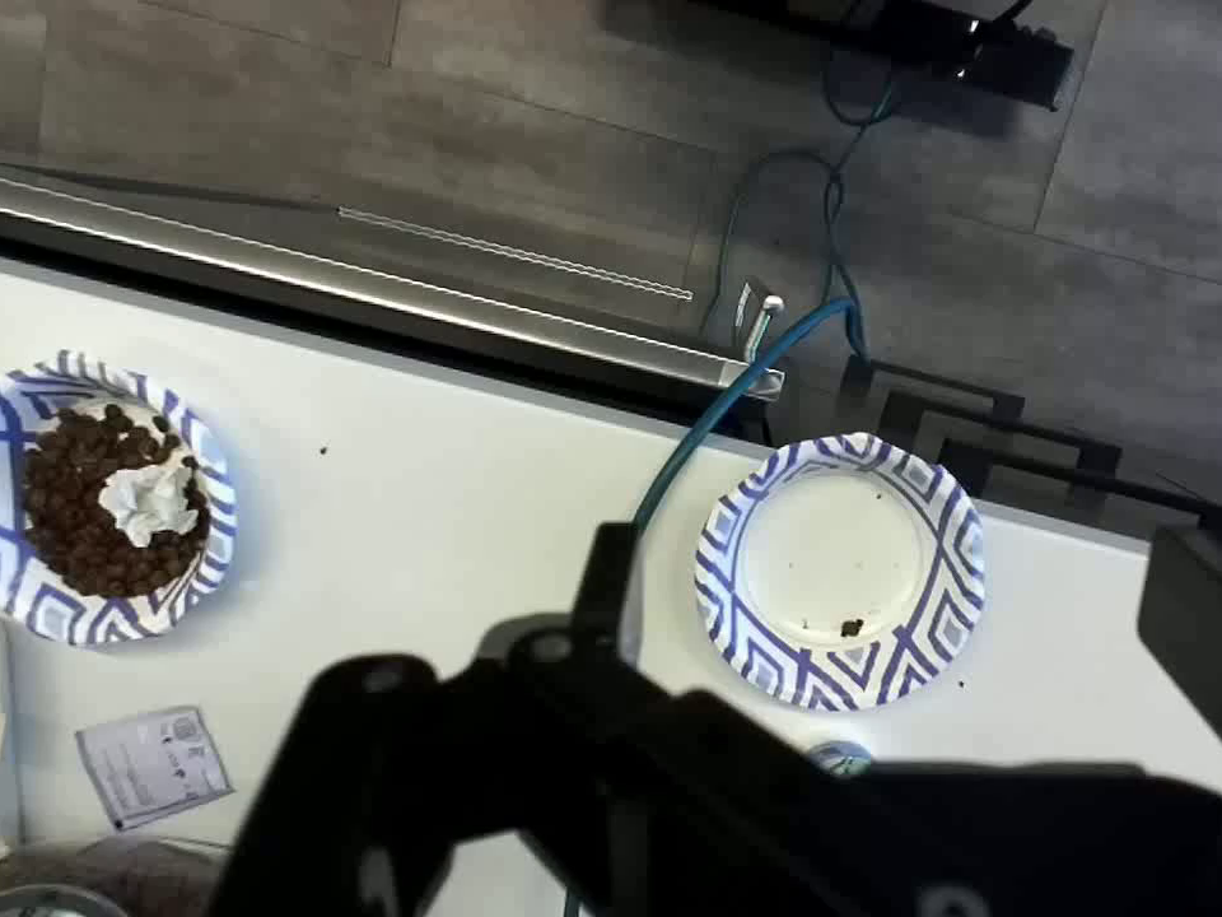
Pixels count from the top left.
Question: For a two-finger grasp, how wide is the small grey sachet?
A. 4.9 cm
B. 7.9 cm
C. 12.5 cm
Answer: B.

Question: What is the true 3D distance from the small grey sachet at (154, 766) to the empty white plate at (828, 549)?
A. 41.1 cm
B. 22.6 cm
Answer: A.

